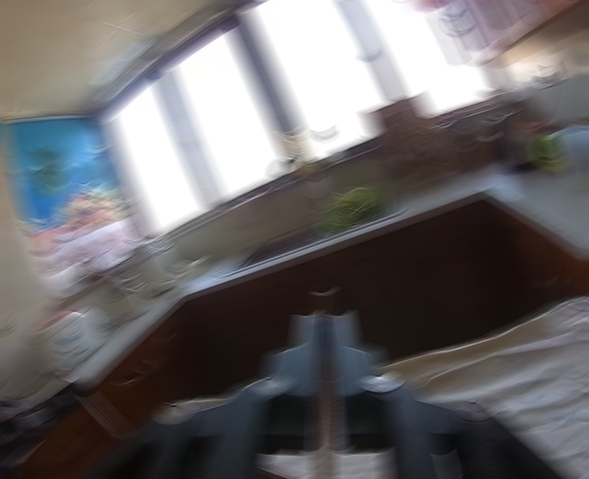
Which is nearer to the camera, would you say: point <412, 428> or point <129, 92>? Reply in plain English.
From the camera's viewpoint, the closer of point <412, 428> and point <129, 92> is point <412, 428>.
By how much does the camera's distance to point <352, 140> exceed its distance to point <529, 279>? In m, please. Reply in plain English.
The difference in camera distance, point <352, 140> minus point <529, 279>, is 0.95 meters.
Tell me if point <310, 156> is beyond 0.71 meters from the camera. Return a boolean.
True
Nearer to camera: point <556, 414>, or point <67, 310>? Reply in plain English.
When point <556, 414> and point <67, 310> are compared by distance to the camera, the closer is point <556, 414>.
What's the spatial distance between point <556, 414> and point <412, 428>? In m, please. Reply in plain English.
Going straight from point <556, 414> to point <412, 428> covers 0.35 meters.
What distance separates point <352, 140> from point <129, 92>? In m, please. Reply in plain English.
The Euclidean distance from point <352, 140> to point <129, 92> measures 1.71 meters.
